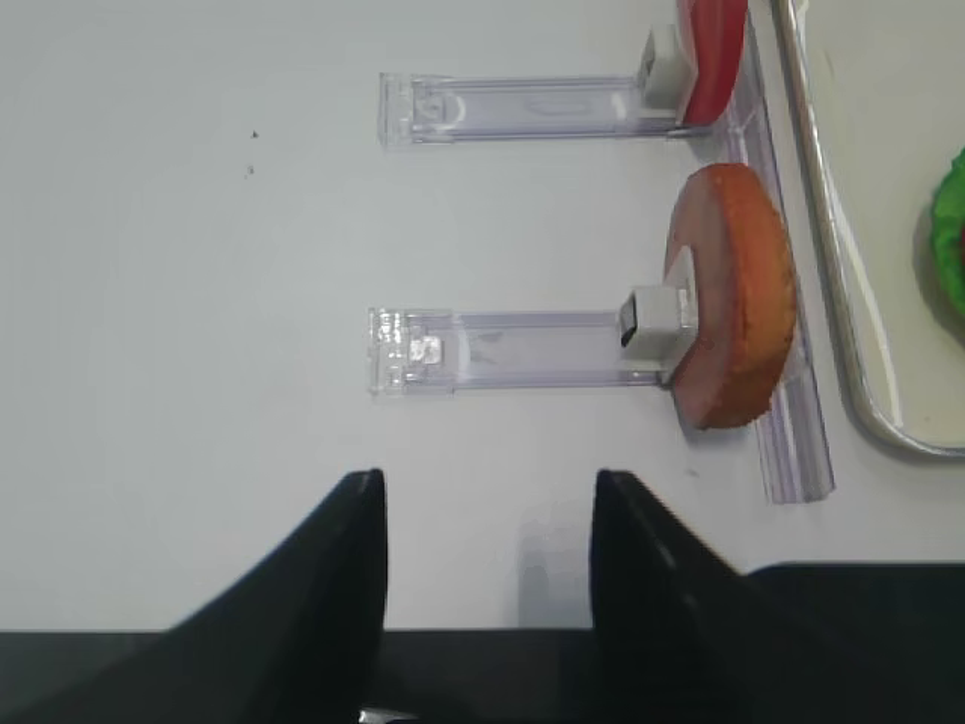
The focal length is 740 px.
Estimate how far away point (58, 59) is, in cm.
38.2
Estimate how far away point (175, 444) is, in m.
0.307
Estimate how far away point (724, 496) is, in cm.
29.8
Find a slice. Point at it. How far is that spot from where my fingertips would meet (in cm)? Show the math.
Where the fingertips would meet: at (490, 499), depth ~ 12.1 cm
Slice: at (726, 214), depth ~ 24.0 cm
Ahead = object depth - fingertip depth = 24.0 - 12.1 = 11.9 cm
Right of the fingertips ~ 7.7 cm
Down from the fingertips ~ -6.5 cm
Distance = sqrt(ahead**2 + right**2 + down**2) = sqrt(11.9**2 + 7.7**2 + (-6.5)**2) = 15.6 cm
